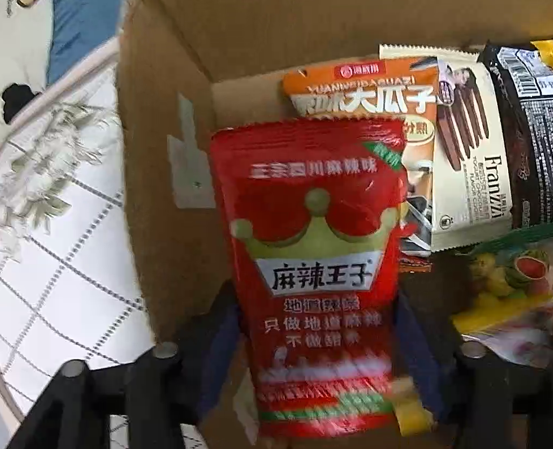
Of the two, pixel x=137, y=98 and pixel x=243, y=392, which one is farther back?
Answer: pixel x=243, y=392
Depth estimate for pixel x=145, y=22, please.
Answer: 9.6 cm
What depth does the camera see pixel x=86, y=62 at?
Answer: 25.6 cm
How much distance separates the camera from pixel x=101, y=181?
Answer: 19.5 cm
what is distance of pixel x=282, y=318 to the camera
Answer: 10.4 cm
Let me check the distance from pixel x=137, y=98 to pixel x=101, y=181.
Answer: 11.9 cm
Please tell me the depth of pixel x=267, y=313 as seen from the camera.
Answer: 10.5 cm
